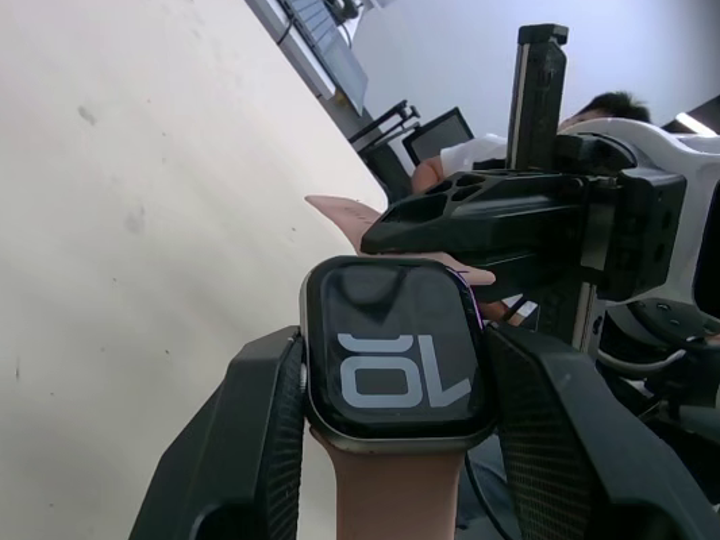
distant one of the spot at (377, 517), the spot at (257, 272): The spot at (257, 272).
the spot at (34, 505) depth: 13.4 centimeters.
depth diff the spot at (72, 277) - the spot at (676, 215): 3.6 centimeters.
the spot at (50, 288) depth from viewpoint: 17.3 centimeters.
